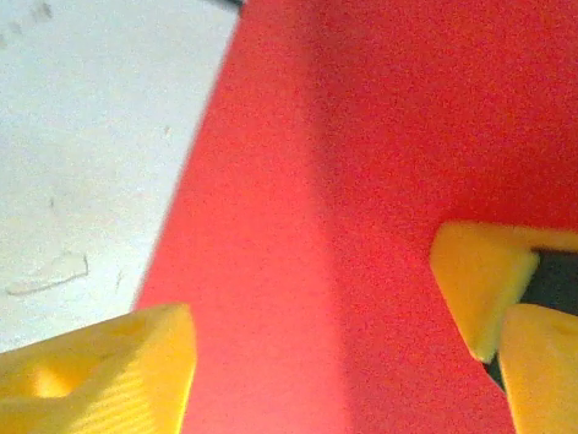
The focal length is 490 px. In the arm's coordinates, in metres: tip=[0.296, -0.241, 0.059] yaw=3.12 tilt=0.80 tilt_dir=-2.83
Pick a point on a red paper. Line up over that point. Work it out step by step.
Red paper: at (409, 85)
Spot straight below the gripper: (212, 248)
Offset right in the image ≈ 0.073 m
Offset up in the image ≈ 0.040 m
Image right, in the arm's axes = (cos(yaw), sin(yaw)) = (cos(3.12), sin(3.12)) = (-1.000, 0.022)
Image up, in the arm's axes = (-sin(yaw), cos(yaw)) = (-0.022, -1.000)
Move = offset right × image right + offset up × image up = 0.073 × (-1.000, 0.022) + 0.040 × (-0.022, -1.000) = (-0.074, -0.038) m
Target = tip + move = (0.296, -0.241) + (-0.074, -0.038) = (0.222, -0.279) m
Length of the move = √((-0.074)² + (-0.038)²) = 0.083 m
Already lined up (within 0.02 m)? 0.083 ≥ 0.02, so no
